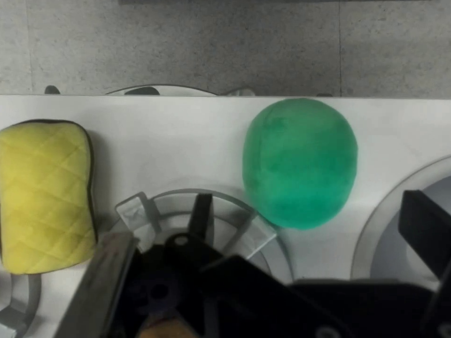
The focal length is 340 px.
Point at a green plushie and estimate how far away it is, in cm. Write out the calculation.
Position in the image: (299, 151)
Endpoints: (296, 227), (303, 98)
Span in the image = √((303 − 296)² + (227 − 98)²) = 129 px
Physical span ≈ 8.0 cm
Depth = focal length × physical span / span in the image = 340 × 8.0 / 129 = 21.1 cm
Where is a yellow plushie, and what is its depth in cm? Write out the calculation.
Position in the image: (42, 148)
Endpoints: (40, 120), (51, 271)
Span in the image = √((51 − 40)² + (271 − 120)²) = 151 px
Physical span ≈ 9.1 cm
Depth = focal length × physical span / span in the image = 340 × 9.1 / 151 = 20.5 cm
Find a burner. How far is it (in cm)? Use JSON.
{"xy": [155, 216], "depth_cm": 22.3}
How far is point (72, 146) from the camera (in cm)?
20.9
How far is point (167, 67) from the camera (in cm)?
68.7
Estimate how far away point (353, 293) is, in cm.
9.3
